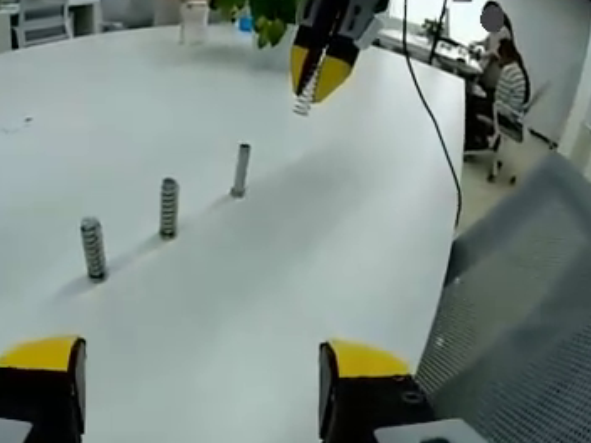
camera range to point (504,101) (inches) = 93.8
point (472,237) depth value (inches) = 15.6
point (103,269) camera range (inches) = 9.6
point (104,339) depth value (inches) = 8.3
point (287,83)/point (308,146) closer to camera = point (308,146)
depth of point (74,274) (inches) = 9.5
